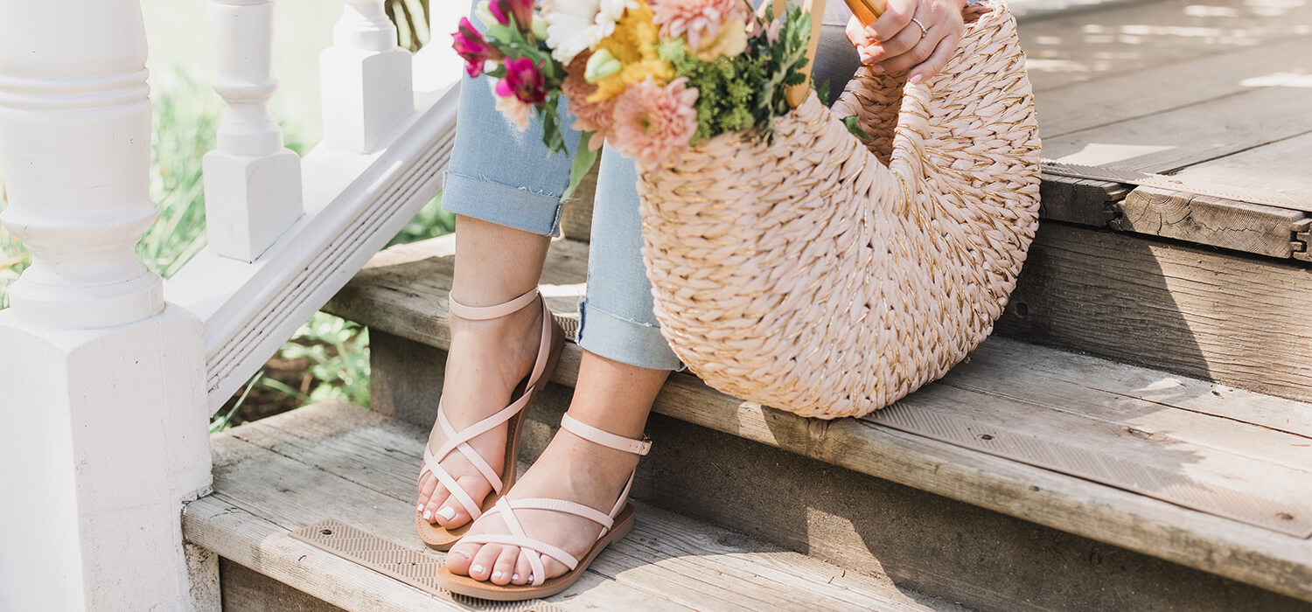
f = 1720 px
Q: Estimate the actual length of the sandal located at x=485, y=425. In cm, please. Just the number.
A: 22
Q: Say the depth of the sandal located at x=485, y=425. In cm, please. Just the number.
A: 141
